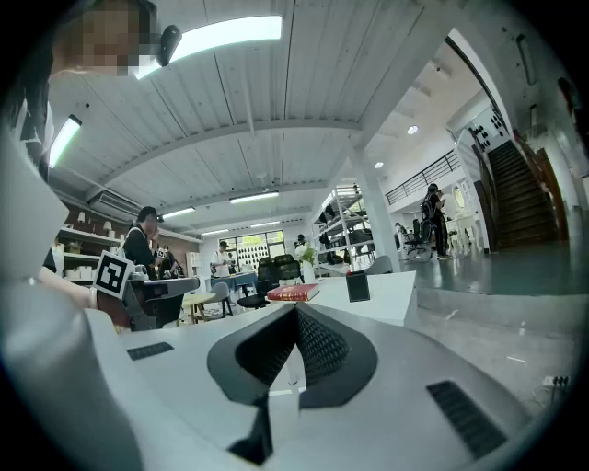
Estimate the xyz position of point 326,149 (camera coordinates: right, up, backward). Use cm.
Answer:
(59.8, 165.6, -241.5)

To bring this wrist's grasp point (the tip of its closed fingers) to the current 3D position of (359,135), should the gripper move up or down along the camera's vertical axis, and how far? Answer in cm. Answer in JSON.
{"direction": "up", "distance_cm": 169.8}

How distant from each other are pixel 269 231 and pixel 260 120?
3.722m

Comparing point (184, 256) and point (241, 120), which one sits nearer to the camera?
point (241, 120)

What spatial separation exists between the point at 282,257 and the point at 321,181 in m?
2.434

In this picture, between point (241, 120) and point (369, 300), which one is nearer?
point (369, 300)

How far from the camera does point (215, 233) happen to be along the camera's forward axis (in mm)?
5034

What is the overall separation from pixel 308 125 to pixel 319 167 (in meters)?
1.376

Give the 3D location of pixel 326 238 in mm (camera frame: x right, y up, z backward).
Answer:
(668, -80, -2961)

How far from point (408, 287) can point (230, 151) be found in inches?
109.31

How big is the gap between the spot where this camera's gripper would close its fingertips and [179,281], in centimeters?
23.3

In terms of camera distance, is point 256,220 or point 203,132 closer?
point 203,132

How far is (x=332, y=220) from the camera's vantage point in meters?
2.722

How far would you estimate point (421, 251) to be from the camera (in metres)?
3.826

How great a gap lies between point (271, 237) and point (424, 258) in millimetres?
4779

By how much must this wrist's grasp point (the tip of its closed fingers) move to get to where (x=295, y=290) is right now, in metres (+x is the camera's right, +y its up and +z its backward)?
(0.010, -0.260, -0.652)

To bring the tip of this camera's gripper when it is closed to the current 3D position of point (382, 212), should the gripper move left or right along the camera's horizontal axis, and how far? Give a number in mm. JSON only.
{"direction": "right", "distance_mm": 1337}

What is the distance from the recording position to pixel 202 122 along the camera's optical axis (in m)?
1.360

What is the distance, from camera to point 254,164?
2.511 metres

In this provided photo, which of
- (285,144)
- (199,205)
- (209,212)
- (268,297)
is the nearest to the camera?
(268,297)

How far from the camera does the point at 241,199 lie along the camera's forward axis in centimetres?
302.8

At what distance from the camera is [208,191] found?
3041 millimetres

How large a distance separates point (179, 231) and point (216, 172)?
3961 mm

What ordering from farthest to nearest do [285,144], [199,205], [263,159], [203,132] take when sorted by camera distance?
[199,205] > [263,159] > [285,144] > [203,132]

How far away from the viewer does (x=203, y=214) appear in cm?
416.0

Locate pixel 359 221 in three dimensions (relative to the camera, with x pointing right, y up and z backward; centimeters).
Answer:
(113.6, 24.5, -233.6)

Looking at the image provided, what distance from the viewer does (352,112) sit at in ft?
5.283
